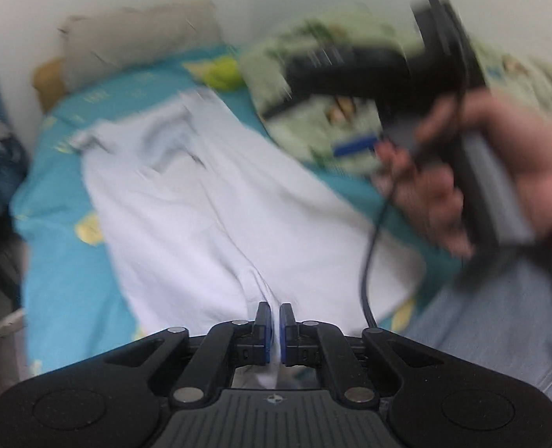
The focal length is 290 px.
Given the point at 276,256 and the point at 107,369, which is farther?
the point at 276,256

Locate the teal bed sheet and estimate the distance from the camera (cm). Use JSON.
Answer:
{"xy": [57, 249], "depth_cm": 31.8}

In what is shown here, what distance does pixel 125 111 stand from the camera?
647mm

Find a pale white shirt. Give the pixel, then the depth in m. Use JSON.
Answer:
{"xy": [210, 187], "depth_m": 0.382}

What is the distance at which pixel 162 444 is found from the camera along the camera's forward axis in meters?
0.040

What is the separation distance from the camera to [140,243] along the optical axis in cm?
30.2

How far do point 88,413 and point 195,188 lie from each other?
1.166 ft

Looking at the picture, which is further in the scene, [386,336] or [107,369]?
[386,336]

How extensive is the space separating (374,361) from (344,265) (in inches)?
8.65

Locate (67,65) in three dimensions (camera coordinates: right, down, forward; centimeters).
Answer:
(-80.7, -63.4, 78.7)

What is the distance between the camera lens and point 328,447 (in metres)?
0.041

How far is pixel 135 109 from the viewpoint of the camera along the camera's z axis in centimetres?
65.2

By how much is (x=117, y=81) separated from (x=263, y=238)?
95.6 cm

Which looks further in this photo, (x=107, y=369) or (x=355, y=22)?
(x=355, y=22)

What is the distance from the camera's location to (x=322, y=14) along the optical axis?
20.00 inches

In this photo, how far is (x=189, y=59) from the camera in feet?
3.169

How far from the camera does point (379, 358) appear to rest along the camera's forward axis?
0.077 metres

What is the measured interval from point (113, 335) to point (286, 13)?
1.379 metres

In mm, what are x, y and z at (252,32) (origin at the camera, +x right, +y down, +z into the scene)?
(-124, -1042, 1325)
